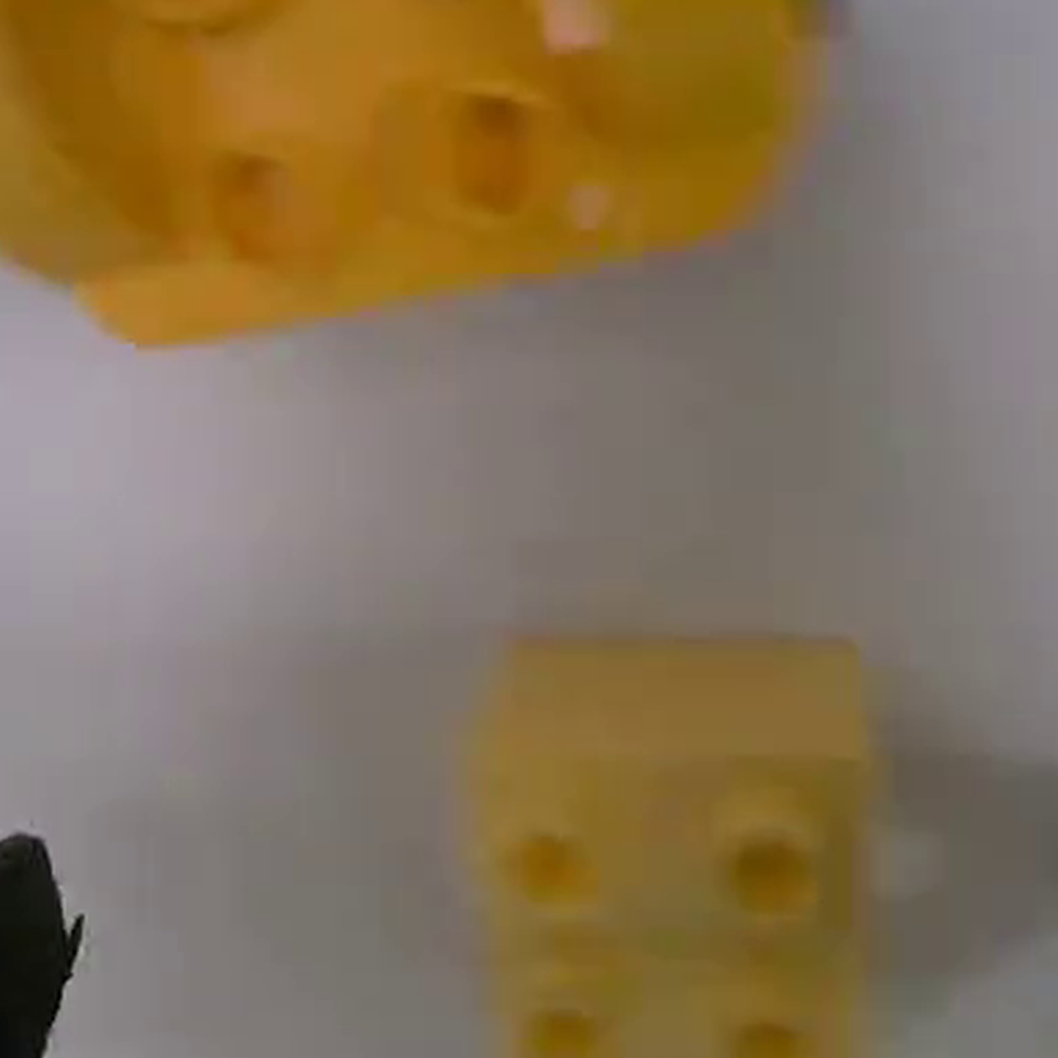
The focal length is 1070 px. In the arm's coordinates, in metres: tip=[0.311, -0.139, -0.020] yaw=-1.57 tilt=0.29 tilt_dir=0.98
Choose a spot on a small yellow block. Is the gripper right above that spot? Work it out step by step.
Small yellow block: at (676, 900)
Going straight down, the gripper lands at: (583, 890)
Gap right in the picture ≈ 0.009 m
Gap up in the picture ≈ 0.007 m
Picture right, in the arm's axes = (cos(yaw), sin(yaw)) = (cos(-1.57), sin(-1.57)) = (0.001, -1.000)
Picture up, in the arm's axes = (-sin(yaw), cos(yaw)) = (1.000, 0.001)
Move = gap right × picture right + gap up × picture up = 0.009 × (0.001, -1.000) + 0.007 × (1.000, 0.001) = (0.007, -0.009) m
New position = tip + move = (0.311, -0.139) + (0.007, -0.009) = (0.318, -0.148) m
Distance to move = √(0.007² + (-0.009)²) = 0.011 m
Lined up (within 0.02 m)? 0.011 < 0.02, so yes
